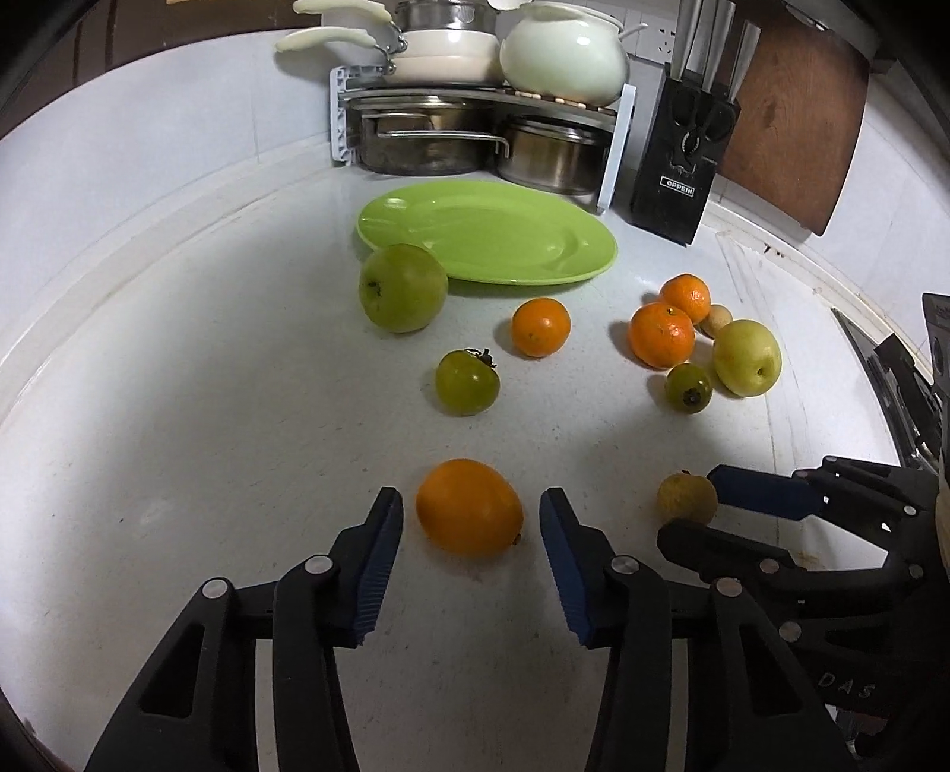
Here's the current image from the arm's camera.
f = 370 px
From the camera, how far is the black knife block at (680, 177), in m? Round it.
0.31 meters.

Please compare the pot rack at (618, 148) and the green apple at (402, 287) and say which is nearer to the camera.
The green apple.

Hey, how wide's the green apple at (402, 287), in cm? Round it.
5 centimeters.

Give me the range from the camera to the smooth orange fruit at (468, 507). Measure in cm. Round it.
11 centimeters.

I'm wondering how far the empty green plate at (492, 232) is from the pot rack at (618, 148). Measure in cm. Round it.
18 centimeters.

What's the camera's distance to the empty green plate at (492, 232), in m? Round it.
0.29 meters.

